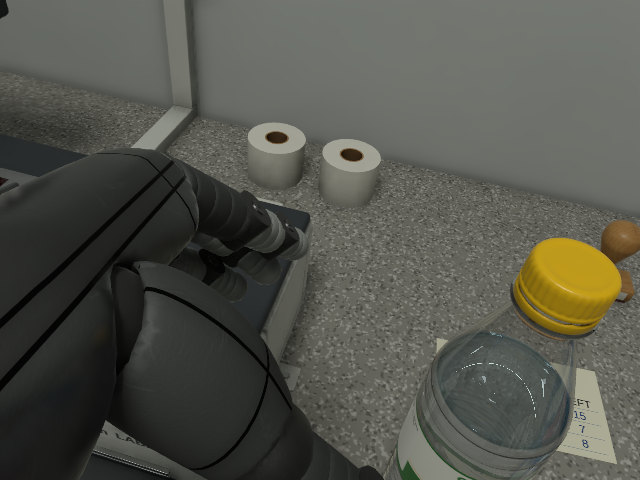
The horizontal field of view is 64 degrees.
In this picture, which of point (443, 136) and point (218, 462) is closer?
point (218, 462)

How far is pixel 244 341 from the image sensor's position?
8.3 centimetres

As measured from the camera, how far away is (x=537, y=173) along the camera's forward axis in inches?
22.64

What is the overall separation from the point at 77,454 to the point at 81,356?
1.2cm

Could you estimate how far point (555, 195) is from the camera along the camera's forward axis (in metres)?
0.587

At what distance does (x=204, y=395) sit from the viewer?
0.077 m

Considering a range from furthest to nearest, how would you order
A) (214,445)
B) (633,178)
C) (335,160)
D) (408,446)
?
(633,178) → (335,160) → (408,446) → (214,445)

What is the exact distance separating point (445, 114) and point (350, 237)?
0.587 feet

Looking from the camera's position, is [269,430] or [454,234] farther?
[454,234]

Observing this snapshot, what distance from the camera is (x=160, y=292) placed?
2.99 inches

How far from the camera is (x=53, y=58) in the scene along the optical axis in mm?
641

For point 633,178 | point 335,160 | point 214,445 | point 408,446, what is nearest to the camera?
point 214,445

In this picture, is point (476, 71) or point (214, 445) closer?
point (214, 445)

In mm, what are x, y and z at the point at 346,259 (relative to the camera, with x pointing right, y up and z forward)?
(25, -18, 479)

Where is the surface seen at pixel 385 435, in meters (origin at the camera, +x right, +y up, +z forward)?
(0.045, -0.135, 0.356)

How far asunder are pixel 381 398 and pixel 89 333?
33.9 cm

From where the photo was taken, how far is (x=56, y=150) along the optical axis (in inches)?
18.78

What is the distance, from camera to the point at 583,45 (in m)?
0.480

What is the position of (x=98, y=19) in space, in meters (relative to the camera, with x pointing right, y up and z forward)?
(-0.253, 0.252, 0.591)

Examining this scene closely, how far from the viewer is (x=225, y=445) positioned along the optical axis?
0.081m

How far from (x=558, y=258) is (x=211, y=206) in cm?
12.3

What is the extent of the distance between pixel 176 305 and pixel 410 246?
1.440 feet

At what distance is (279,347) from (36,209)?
308mm
